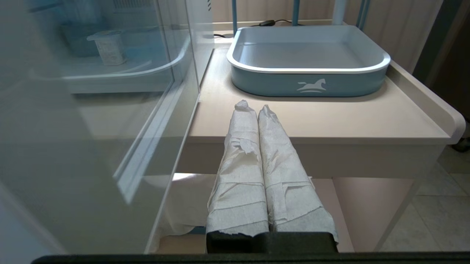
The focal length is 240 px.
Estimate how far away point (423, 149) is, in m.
0.401
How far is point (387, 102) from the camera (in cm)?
46.5
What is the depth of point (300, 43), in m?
0.743
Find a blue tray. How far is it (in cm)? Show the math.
Position in the image: (308, 79)
Edge pixels: (227, 58), (390, 58)
Apparent span = 390 − 227 = 163 px
True span ≈ 34.2 cm
Distance = focal length × true span ÷ apparent span = 240 × 34.2 ÷ 163 = 50.4 cm
